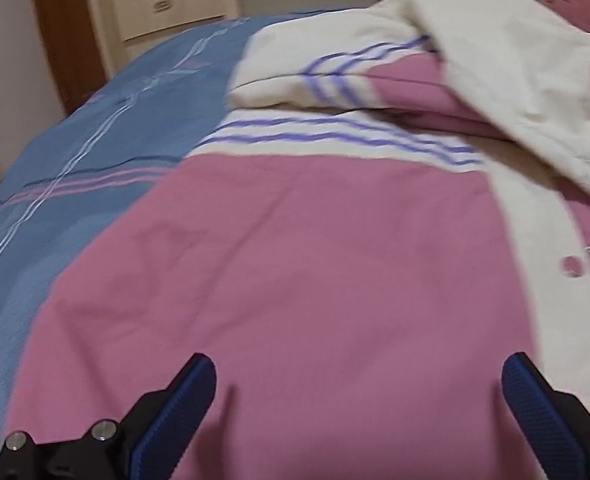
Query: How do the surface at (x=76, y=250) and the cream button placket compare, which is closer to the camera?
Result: cream button placket
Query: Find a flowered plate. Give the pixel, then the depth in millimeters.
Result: Flowered plate not found.
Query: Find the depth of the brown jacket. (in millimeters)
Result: Not in frame.
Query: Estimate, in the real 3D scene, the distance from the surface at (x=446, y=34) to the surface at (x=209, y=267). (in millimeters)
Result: 293
